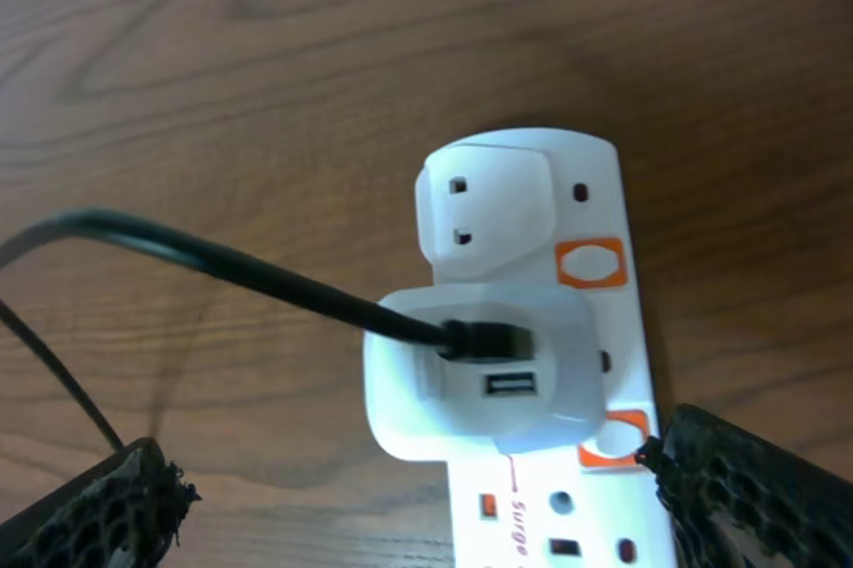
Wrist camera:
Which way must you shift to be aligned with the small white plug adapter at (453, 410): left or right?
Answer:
Right.
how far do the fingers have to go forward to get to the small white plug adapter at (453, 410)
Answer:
41 millimetres.
